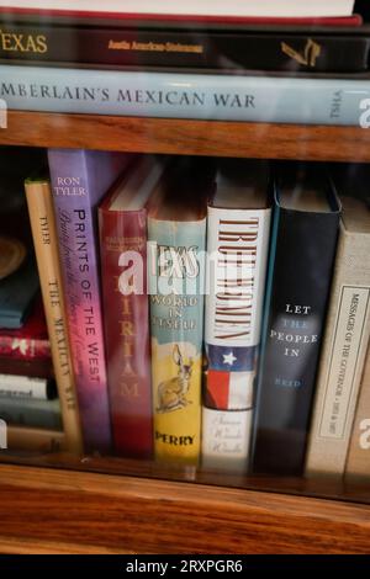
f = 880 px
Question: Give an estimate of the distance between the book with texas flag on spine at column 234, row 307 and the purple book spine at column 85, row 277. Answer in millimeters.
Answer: 134

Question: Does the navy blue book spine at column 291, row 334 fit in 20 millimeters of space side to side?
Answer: no

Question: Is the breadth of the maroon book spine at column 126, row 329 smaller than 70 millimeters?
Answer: yes

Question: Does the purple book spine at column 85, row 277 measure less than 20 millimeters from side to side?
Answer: no

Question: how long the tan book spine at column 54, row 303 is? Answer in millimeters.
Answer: 245

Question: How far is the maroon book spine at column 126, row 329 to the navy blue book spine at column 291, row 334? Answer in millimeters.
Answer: 148

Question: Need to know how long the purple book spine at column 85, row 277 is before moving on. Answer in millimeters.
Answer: 260

